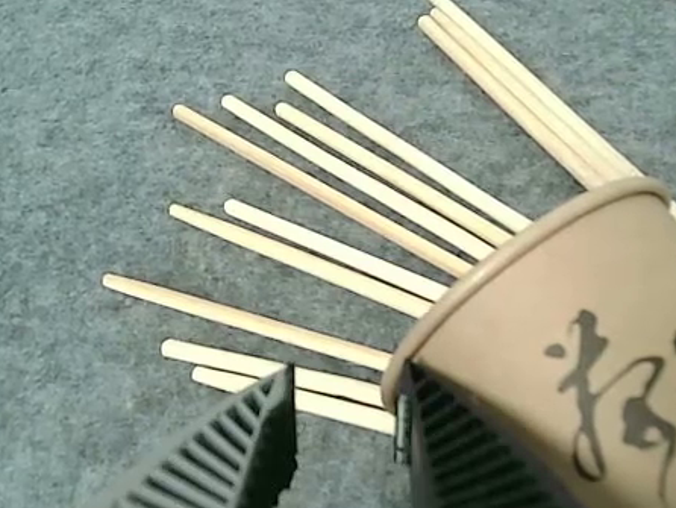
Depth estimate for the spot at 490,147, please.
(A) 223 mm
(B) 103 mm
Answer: (A) 223 mm
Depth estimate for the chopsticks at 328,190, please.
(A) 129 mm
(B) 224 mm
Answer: (B) 224 mm
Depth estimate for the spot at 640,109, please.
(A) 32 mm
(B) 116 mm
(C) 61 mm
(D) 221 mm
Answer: (D) 221 mm
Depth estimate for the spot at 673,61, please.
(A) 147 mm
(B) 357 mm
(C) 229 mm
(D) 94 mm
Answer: (C) 229 mm
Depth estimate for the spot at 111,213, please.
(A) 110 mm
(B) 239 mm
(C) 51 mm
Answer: (B) 239 mm
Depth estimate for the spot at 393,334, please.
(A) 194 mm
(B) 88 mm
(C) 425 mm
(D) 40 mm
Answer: (A) 194 mm
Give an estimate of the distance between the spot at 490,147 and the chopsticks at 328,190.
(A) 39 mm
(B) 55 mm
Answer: (B) 55 mm
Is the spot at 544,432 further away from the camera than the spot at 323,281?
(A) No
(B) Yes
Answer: (A) No
